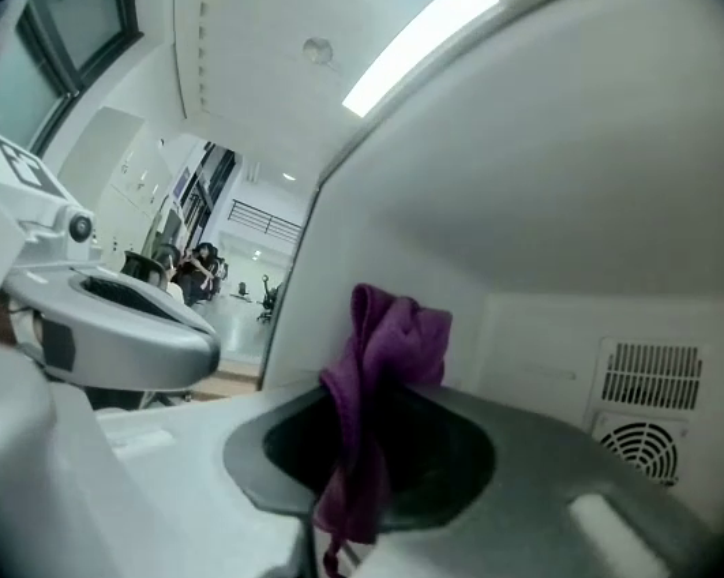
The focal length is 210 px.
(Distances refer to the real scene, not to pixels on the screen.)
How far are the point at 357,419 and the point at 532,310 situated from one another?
19.0 centimetres

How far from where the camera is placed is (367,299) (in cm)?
10.9

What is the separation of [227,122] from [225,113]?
135 mm

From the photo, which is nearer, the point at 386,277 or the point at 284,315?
the point at 284,315

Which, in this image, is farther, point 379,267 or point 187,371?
point 379,267

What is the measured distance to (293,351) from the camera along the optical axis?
4.30 inches

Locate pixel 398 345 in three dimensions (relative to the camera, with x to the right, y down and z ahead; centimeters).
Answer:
(1.8, 2.8, 9.9)

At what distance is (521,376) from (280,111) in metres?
2.624

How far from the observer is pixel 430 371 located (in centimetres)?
10.2

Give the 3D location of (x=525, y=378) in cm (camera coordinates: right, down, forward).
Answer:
(15.7, 8.9, 16.1)

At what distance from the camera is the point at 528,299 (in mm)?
173

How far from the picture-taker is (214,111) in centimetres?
163.2

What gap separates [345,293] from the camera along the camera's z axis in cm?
12.3

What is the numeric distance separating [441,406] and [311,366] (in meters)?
0.072

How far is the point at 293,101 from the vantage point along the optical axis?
4.900ft

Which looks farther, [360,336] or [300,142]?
[300,142]

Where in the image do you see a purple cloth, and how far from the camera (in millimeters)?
(383, 360), 98 millimeters

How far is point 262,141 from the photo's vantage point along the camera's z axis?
2110mm

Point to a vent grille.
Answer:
(652, 374)
